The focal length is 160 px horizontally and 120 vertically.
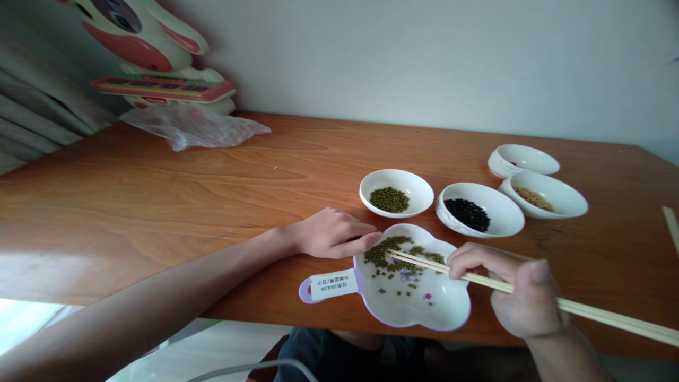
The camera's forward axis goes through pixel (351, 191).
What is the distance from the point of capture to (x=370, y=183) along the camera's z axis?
283 mm

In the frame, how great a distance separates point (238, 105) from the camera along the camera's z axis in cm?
49.4

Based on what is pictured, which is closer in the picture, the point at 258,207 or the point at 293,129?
the point at 258,207

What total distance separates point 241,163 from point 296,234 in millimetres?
265

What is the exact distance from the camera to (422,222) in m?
0.295

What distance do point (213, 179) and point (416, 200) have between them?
0.386 metres

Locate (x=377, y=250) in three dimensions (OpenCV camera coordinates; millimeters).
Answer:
(38, 115, 243)

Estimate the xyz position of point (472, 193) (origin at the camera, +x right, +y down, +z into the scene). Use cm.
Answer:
(21.4, 0.4, 29.3)

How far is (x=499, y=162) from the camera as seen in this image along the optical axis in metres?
0.338

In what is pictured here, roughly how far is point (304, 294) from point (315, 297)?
0.013 m

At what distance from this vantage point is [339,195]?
316 mm

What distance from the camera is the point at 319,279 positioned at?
0.186 metres

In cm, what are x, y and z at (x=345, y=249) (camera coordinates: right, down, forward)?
(-0.8, 9.3, 20.0)

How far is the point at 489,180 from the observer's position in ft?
1.248

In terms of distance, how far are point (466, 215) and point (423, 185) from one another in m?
0.102

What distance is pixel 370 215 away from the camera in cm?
29.9

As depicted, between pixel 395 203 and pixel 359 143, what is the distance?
24.1cm

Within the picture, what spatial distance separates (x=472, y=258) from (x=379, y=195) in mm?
180

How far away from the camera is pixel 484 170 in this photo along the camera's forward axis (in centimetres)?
40.0

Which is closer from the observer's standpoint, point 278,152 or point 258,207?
point 258,207
